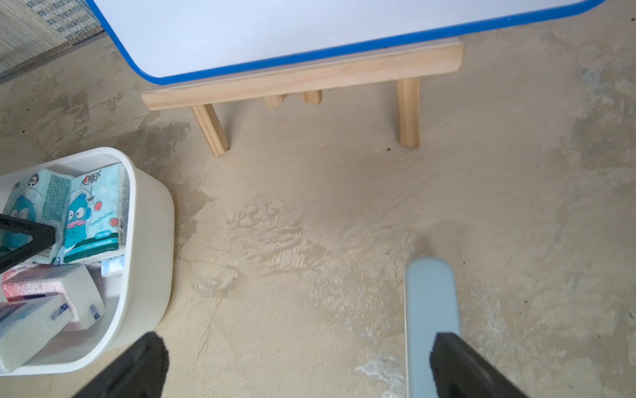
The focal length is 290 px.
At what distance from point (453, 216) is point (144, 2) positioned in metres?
0.255

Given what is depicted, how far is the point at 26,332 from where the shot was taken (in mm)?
206

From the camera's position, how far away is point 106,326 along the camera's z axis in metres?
0.256

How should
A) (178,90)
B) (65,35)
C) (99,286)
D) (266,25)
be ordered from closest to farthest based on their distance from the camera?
(266,25) < (178,90) < (99,286) < (65,35)

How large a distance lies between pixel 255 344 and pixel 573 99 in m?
0.302

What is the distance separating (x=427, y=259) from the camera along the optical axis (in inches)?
7.44

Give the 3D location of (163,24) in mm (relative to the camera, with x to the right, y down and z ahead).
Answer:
(-104, -109, 181)

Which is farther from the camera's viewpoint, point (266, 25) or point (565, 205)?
point (565, 205)

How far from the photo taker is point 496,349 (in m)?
0.200

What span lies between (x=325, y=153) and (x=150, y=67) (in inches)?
6.16

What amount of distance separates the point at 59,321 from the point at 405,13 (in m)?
0.339

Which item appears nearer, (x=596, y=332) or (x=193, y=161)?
(x=596, y=332)

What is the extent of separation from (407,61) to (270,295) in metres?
0.191

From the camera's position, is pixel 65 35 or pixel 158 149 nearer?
pixel 158 149

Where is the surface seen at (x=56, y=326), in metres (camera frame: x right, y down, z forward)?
(-0.220, 0.100, 0.227)

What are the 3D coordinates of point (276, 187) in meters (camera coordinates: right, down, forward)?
(-0.040, -0.011, 0.265)

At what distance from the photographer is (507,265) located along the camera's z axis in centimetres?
20.9

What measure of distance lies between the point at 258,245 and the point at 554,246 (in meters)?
0.219

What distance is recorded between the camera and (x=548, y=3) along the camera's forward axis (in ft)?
0.495

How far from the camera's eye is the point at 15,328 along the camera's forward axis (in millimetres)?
201

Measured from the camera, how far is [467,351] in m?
0.086

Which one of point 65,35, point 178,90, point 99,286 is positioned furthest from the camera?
point 65,35

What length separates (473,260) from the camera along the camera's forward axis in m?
0.215
